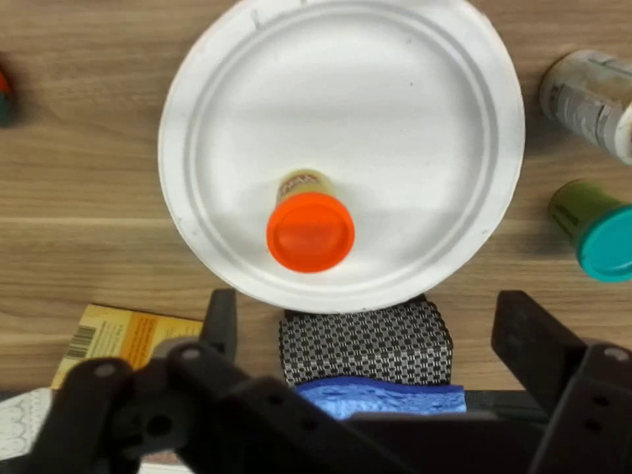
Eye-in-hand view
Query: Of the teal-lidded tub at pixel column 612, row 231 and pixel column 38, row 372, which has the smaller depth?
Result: The teal-lidded tub at pixel column 612, row 231.
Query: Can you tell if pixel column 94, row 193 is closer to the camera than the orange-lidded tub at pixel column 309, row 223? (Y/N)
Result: N.
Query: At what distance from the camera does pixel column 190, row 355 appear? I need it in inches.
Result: 4.4 inches.
